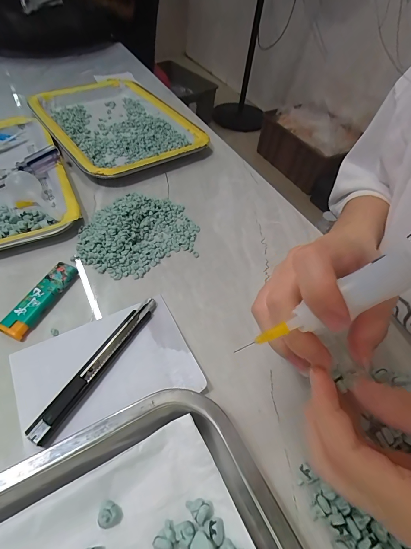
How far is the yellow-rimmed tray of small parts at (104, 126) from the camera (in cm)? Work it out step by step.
Opposite edges: (27, 100), (209, 143)
True size across the view ≈ 28.6 cm
Size in the image = √((209 − 27)² + (143 − 100)²) = 187 px
Focal length ≈ 300 px
Distance = focal length × true size ÷ size in the image = 300 × 28.6 ÷ 187 = 45.9 cm
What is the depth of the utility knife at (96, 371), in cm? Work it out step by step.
Opposite edges: (149, 298), (34, 444)
True size across the view ≈ 14.9 cm
Size in the image = √((149 − 34)² + (444 − 298)²) = 186 px
Distance = focal length × true size ÷ size in the image = 300 × 14.9 ÷ 186 = 24.0 cm
